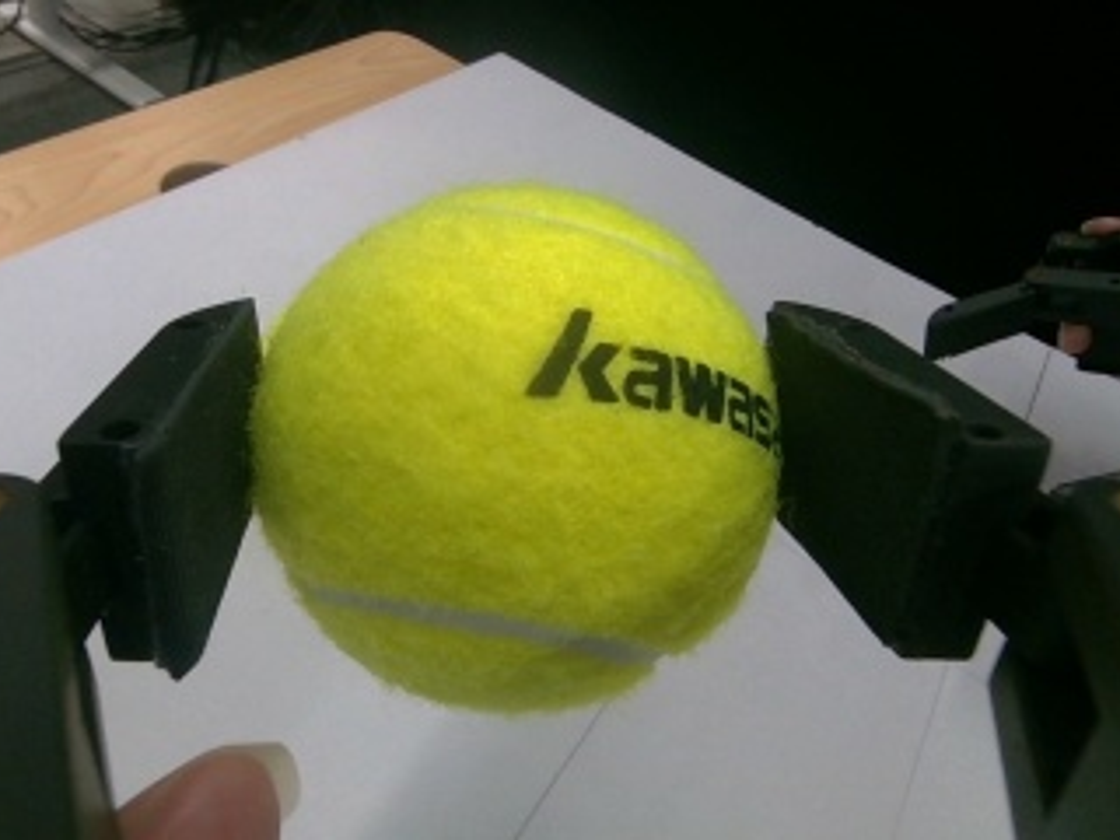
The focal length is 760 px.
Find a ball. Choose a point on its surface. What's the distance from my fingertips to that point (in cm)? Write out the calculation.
Where the fingertips would meet: at (494, 387), depth ≈ 10.8 cm
Ball: at (516, 449), depth ≈ 6.3 cm
Forward = object depth − fingertip depth = 6.3 − 10.8 = -4.5 cm
Right of the fingertips ≈ 0.0 cm
Down from the fingertips ≈ 0.7 cm
Straight-line distance = √(forward² + right² + down²) = √((-4.5)² + 0.0² + 0.7²) = 4.6 cm
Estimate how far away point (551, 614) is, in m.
0.067
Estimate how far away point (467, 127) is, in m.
0.472
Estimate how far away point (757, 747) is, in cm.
24.5
